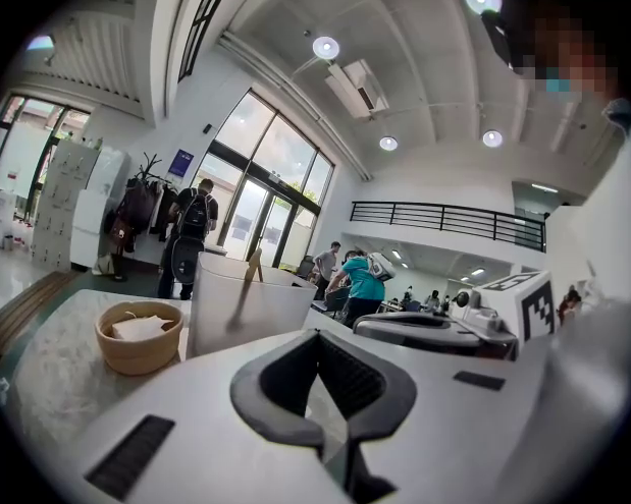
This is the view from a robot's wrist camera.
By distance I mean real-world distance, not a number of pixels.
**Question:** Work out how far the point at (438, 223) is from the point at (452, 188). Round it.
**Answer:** 4 ft

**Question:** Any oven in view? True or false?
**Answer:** false

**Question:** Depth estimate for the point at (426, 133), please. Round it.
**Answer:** 12 ft

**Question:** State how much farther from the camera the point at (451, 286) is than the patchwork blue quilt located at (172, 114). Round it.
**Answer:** no patchwork blue quilt in this image

